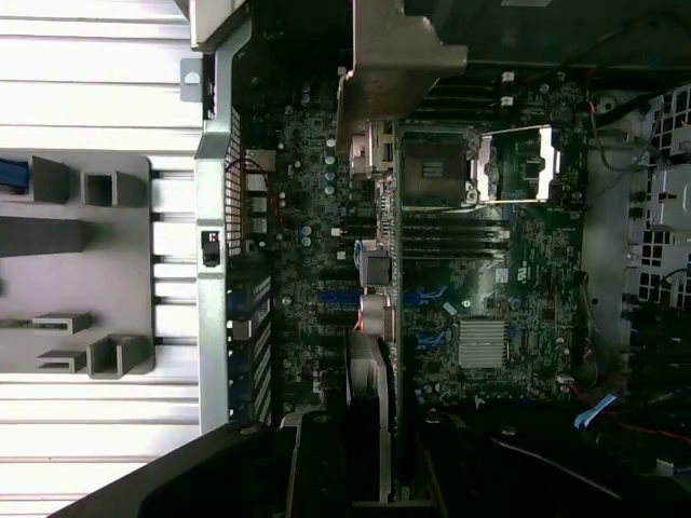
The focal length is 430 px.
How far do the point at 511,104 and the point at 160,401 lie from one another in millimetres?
426

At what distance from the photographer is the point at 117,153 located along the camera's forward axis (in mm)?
392

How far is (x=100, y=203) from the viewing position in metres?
0.371

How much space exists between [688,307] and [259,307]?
351 mm

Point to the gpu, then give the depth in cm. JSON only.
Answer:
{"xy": [373, 368], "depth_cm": 12.9}

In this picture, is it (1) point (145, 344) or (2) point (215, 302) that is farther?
(1) point (145, 344)

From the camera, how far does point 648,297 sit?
390 mm

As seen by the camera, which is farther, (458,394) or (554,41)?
(458,394)

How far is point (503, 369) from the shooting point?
39.9cm

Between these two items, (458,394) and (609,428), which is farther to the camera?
(458,394)

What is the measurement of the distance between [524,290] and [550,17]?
0.728ft

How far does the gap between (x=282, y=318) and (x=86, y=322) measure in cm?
18.7

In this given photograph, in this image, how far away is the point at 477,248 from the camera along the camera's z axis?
387 mm

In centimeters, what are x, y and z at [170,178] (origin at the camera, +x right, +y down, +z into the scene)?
(-16.3, -8.0, 39.6)

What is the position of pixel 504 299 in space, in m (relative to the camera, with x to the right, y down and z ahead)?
(0.149, 0.033, 0.393)

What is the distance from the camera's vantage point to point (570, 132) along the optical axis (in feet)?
1.256

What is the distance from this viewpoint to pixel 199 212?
0.233 m

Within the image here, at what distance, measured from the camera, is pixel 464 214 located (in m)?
0.385
